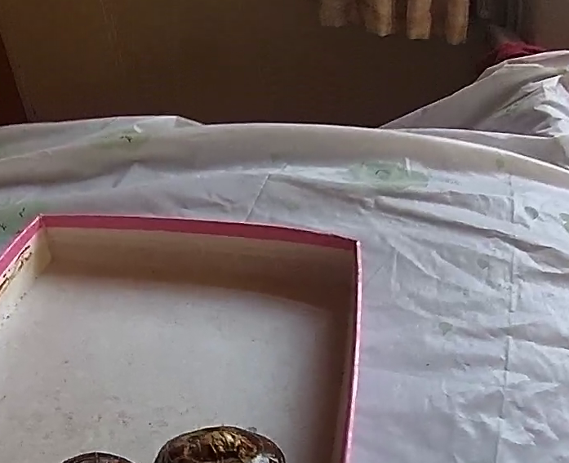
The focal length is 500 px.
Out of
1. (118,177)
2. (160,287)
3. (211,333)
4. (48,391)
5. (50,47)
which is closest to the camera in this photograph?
(48,391)

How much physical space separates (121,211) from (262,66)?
1013 mm

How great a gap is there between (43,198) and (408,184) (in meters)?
0.263

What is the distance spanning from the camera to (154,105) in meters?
1.411

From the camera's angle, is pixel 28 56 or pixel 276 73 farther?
pixel 28 56

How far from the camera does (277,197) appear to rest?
33.0cm

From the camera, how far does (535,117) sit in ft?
1.782

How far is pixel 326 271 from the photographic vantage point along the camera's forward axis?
25.6 cm

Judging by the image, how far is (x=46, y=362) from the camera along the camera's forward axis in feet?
0.710

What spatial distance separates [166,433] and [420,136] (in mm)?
300

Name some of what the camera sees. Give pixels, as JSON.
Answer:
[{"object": "shallow pink-rimmed tray", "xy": [347, 349]}]

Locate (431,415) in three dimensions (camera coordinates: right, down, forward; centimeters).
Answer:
(6.6, 7.6, 20.2)

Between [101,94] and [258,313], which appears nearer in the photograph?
[258,313]

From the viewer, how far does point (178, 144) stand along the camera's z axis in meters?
0.379

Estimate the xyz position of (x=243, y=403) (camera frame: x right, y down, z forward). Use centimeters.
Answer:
(-1.6, 7.2, 20.2)

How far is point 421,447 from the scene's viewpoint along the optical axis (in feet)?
0.618

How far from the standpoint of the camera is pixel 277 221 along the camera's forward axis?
1.027 feet

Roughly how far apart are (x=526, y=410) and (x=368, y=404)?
77 millimetres
